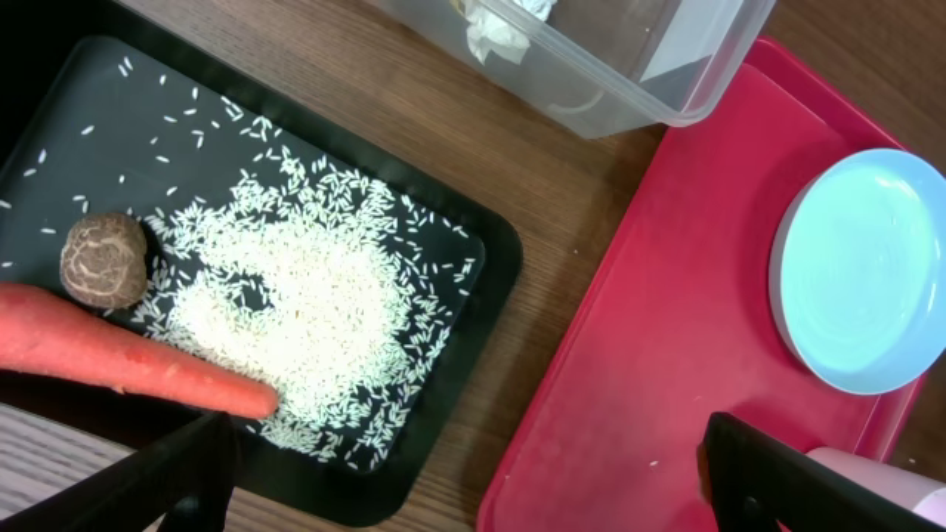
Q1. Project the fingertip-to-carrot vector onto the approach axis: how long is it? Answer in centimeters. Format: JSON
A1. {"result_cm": 11}

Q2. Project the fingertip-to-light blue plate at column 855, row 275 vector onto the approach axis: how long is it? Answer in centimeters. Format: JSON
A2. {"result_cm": 26}

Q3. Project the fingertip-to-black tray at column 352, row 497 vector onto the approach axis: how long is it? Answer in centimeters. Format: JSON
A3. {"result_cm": 12}

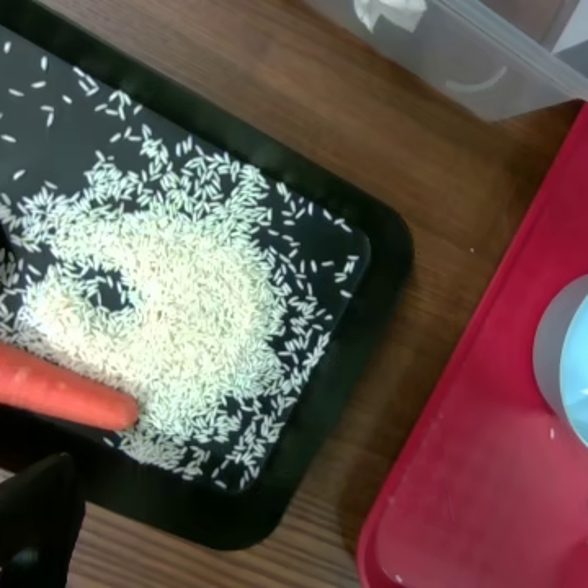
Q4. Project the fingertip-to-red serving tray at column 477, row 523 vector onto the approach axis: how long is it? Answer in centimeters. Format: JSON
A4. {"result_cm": 16}

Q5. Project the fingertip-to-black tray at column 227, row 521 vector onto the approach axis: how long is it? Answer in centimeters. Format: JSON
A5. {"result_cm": 13}

